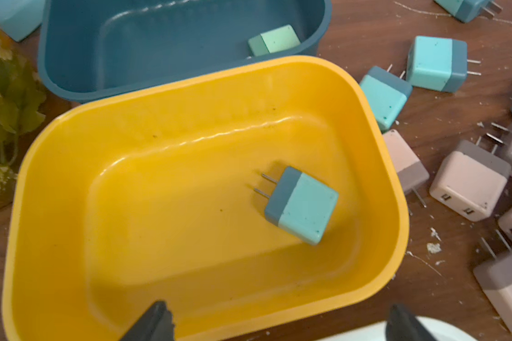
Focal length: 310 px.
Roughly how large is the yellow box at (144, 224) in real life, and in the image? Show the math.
True size ~ 24.3 cm
Opposite edges: (6, 260), (390, 161)
Size in pixels = sqrt((390 - 6)**2 + (260 - 161)**2) = 397 px
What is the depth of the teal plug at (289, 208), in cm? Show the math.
True size ~ 4.1 cm
Opposite edges: (279, 227), (308, 176)
Size in pixels = sqrt((308 - 279)**2 + (227 - 176)**2) = 59 px
Depth = focal length * true size / size in pixels = 310 * 4.1 / 59 = 21.5 cm
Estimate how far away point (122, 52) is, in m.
0.329
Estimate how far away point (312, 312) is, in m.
0.162
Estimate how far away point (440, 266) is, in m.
0.229
